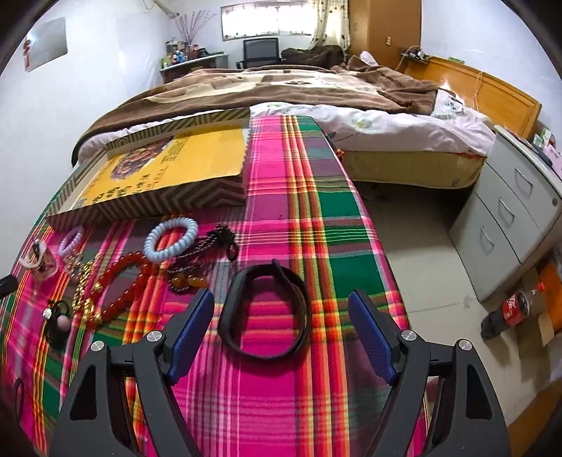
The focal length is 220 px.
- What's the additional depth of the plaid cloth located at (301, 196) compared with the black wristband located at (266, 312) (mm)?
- Approximately 75 mm
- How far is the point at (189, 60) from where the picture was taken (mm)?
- Approximately 1723 mm
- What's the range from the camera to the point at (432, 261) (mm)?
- Approximately 718 mm
